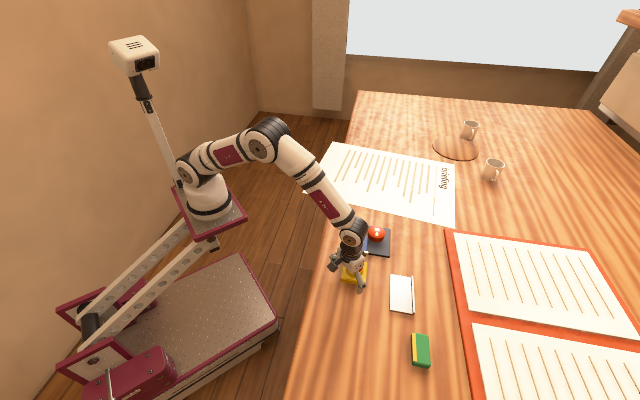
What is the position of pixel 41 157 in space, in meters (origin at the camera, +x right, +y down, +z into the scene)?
(-1.256, -0.192, 1.285)

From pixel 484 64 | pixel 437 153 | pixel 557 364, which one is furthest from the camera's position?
pixel 484 64

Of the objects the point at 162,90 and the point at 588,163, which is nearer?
the point at 588,163

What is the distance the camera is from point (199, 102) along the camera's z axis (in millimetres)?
2408

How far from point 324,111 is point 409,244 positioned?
2746 millimetres

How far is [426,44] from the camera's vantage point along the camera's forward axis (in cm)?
275.2

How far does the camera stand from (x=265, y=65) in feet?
10.89

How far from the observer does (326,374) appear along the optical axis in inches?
31.75

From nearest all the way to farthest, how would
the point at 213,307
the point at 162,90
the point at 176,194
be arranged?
1. the point at 176,194
2. the point at 213,307
3. the point at 162,90

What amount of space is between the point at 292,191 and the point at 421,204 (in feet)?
4.69

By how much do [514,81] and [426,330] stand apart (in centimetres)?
310.6

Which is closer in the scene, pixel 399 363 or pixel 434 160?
pixel 399 363

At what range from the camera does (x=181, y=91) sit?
2.16 m

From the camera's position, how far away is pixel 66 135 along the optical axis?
4.524 ft

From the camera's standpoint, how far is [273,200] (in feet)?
8.10

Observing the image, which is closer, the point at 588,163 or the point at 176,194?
the point at 176,194

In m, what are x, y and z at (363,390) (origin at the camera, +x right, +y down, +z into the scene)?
(0.119, 0.521, 0.779)

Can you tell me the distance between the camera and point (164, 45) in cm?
192.7

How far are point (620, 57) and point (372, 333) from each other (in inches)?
131.76

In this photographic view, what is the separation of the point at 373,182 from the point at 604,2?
8.842ft

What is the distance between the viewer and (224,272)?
165.7 cm

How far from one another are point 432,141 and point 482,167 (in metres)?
0.33

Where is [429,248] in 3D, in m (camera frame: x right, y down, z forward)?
(0.438, 0.194, 1.140)
